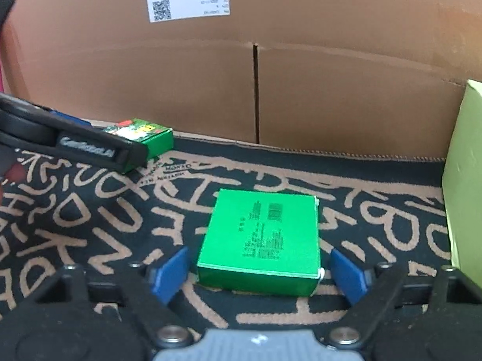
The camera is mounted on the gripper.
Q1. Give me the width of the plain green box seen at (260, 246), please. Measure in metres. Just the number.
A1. 0.058

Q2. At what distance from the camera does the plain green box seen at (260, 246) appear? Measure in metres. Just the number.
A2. 0.140

